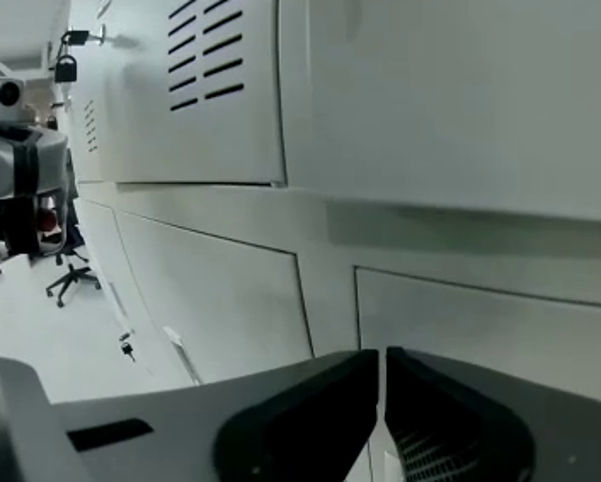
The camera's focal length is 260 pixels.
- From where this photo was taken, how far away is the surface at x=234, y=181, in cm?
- 13cm
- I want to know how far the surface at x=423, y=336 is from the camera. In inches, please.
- 4in
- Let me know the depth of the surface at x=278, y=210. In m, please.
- 0.12m
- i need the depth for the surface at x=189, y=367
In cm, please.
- 33cm
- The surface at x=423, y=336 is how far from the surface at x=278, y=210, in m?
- 0.09m
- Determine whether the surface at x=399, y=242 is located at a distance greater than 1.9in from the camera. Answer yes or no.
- yes
